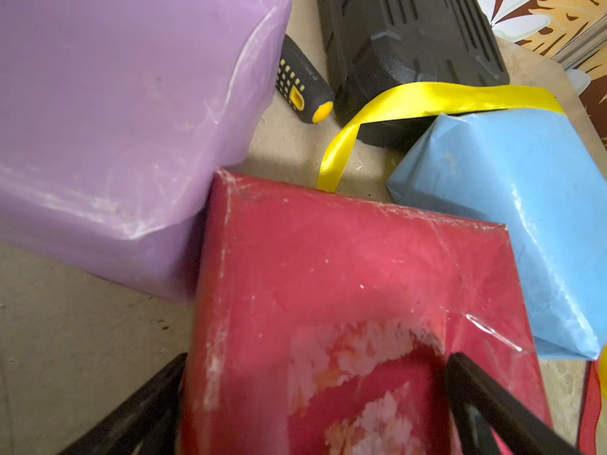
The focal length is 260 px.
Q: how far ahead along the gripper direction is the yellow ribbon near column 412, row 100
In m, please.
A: 0.097 meters.
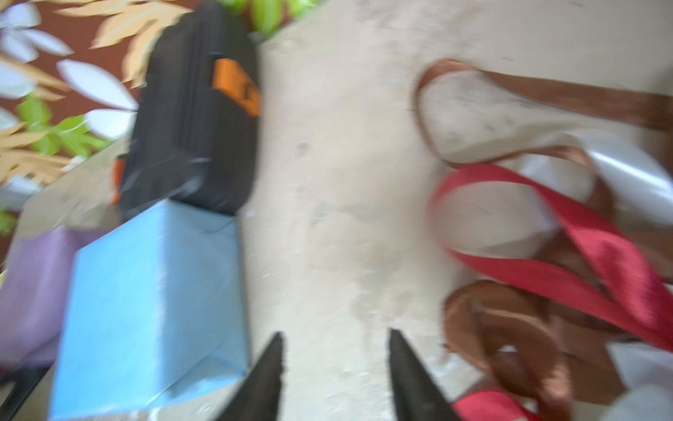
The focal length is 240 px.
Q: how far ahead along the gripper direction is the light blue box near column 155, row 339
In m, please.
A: 0.039 meters.
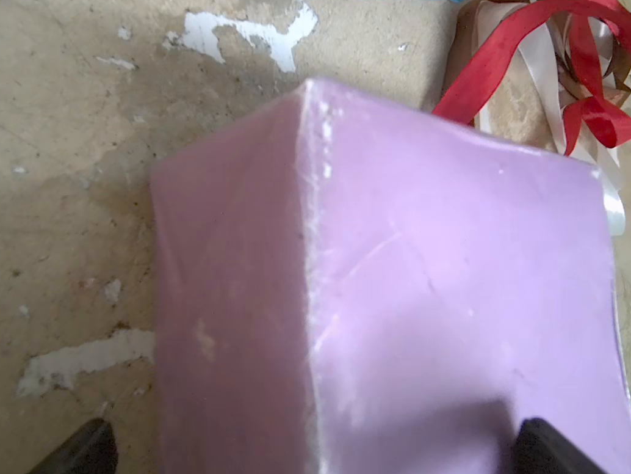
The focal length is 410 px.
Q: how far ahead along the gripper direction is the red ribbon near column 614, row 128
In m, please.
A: 0.244 meters.
